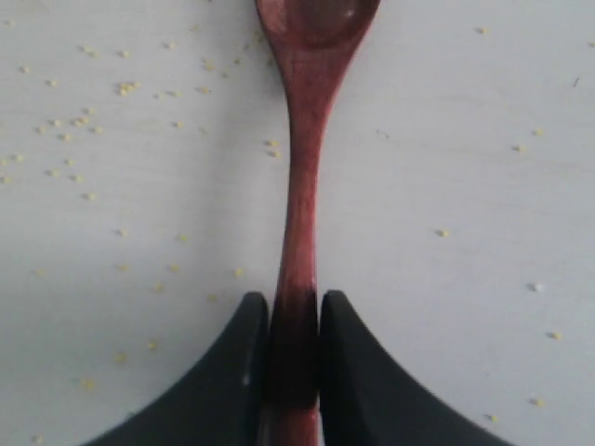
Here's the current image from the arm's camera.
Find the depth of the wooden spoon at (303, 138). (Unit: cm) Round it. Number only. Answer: 11
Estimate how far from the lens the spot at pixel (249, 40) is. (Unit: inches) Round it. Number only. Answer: 6
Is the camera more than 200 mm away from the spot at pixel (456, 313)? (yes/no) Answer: No
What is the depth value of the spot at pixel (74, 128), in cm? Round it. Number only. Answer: 14
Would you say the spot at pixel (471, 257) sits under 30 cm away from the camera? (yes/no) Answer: Yes
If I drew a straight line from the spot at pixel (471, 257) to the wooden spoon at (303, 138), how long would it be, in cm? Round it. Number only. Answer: 7
